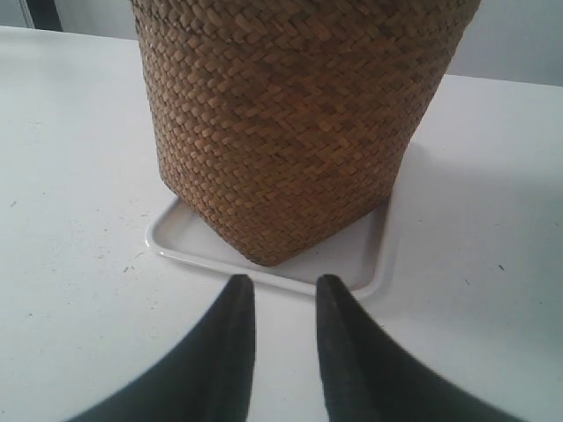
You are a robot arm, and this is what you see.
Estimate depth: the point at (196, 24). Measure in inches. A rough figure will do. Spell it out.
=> Eight inches
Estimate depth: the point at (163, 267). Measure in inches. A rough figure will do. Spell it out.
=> Fourteen inches
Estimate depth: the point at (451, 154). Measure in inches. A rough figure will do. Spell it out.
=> Nineteen inches
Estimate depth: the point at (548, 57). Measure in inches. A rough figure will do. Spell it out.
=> Twenty-eight inches
